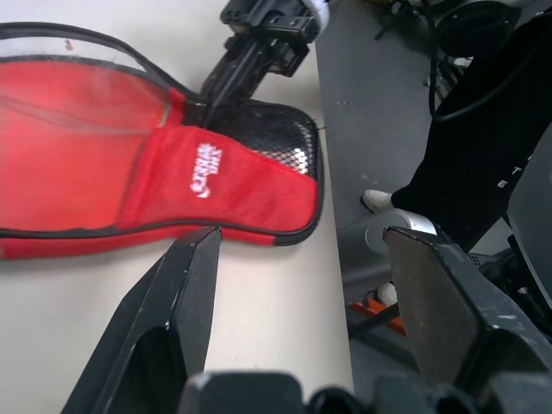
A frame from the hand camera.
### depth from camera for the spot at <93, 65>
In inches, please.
10.1 in

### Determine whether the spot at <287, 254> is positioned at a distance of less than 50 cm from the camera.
yes

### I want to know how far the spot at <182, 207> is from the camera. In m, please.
0.201 m

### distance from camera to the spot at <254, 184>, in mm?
220 mm

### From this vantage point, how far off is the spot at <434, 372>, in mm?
74 mm

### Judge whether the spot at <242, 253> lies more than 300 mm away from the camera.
no

